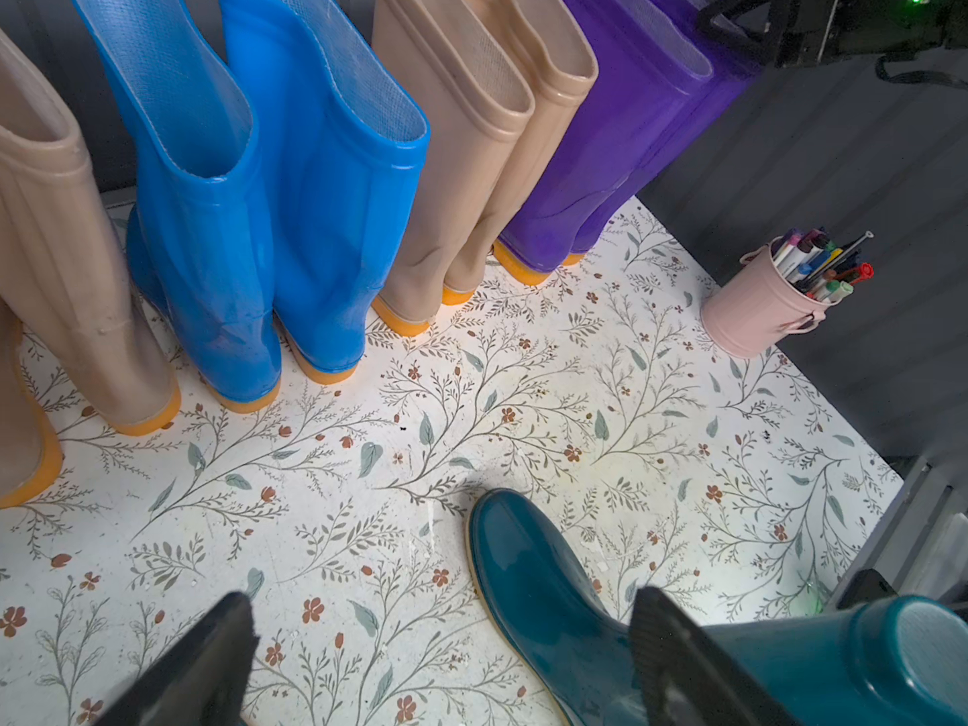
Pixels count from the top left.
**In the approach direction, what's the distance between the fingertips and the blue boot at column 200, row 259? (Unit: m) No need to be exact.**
About 0.16 metres.

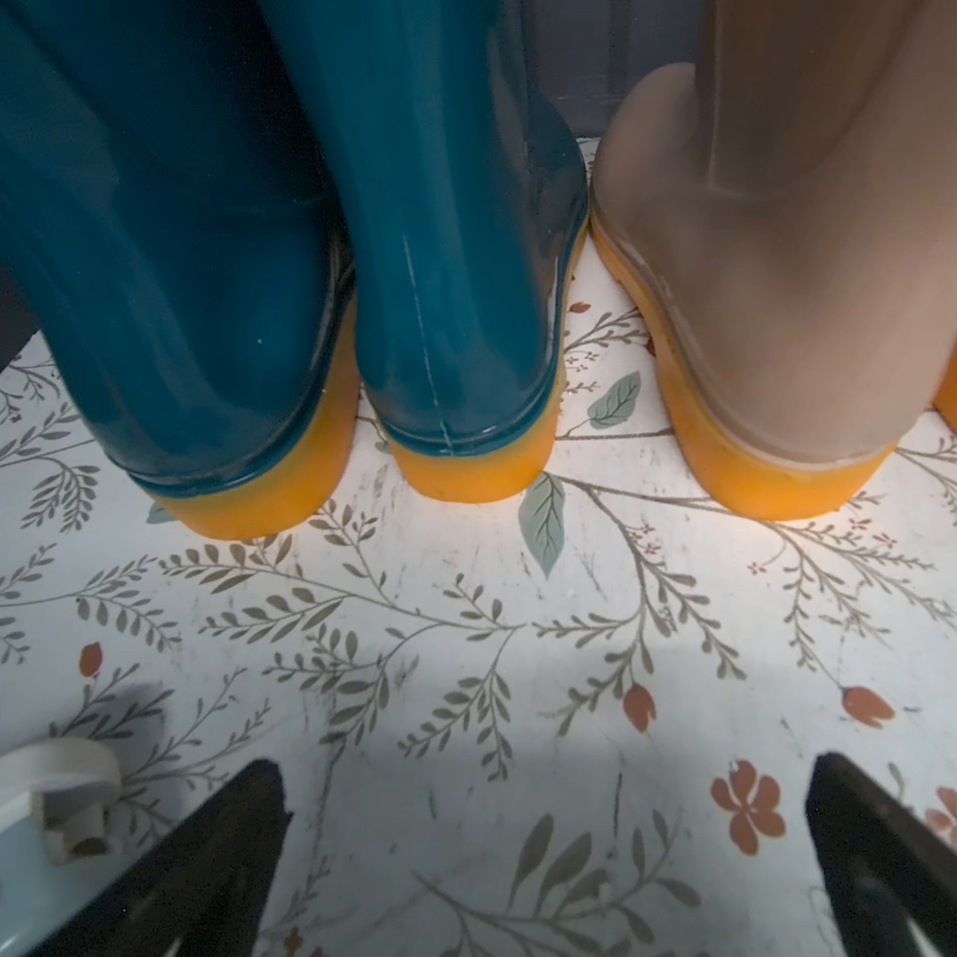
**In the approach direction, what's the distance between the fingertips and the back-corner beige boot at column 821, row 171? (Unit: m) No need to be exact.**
About 0.05 metres.

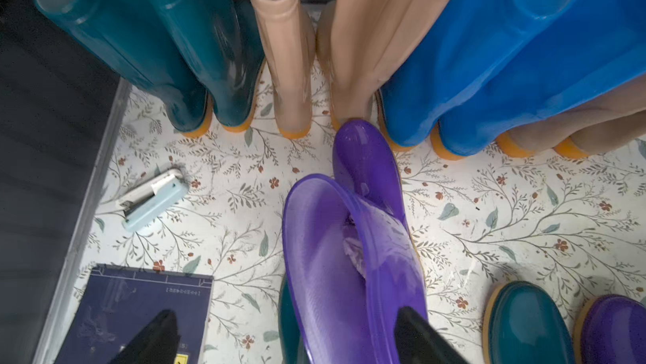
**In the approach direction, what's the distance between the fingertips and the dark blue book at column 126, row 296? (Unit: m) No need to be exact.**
About 0.20 metres.

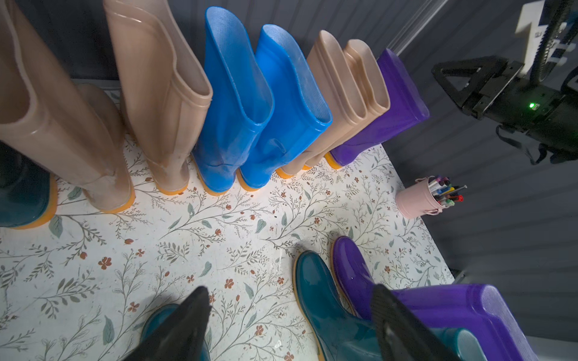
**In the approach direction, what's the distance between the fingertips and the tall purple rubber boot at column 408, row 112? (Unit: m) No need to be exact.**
About 0.35 metres.

